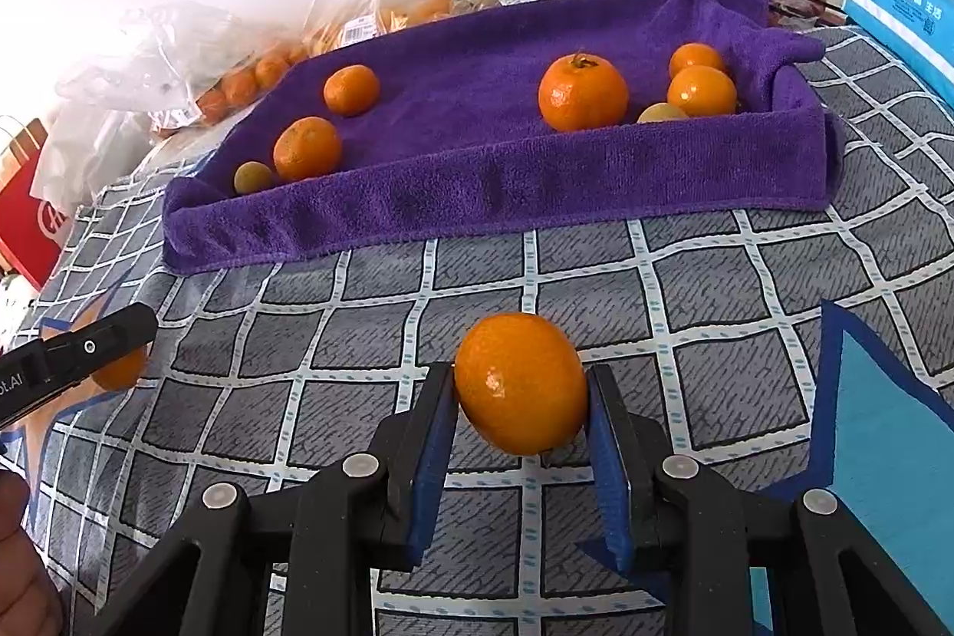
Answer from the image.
The real-world width of the orange fruit at (521, 387) is close to 2.9 cm.
In terms of distance to the camera, between the purple towel at (454, 151) and the orange fruit at (521, 387) the larger belongs to the purple towel.
